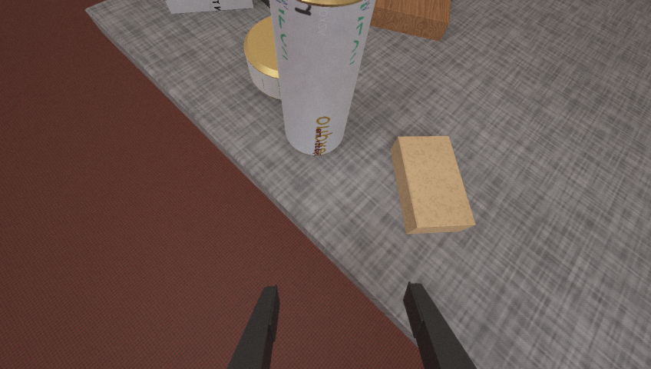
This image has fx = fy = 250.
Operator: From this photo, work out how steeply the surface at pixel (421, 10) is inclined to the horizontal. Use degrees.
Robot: Approximately 0°
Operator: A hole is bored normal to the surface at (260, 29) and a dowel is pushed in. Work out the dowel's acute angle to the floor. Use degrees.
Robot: Approximately 90°
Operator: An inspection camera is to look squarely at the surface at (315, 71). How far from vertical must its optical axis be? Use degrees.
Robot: Approximately 90°
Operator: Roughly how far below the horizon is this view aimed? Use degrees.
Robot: Approximately 66°
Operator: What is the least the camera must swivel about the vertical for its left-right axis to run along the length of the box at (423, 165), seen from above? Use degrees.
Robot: Approximately 86°
